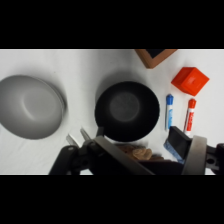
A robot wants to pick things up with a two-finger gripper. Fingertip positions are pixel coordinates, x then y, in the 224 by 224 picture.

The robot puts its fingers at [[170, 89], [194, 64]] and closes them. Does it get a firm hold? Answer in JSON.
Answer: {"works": true}

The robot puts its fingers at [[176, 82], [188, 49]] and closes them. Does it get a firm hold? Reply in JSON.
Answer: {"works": false, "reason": "finger_hits_object"}

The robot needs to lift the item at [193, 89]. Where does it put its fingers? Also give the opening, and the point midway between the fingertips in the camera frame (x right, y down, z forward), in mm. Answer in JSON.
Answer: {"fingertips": [[184, 65], [190, 96]], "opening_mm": 89, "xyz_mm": [210, -90, 338]}

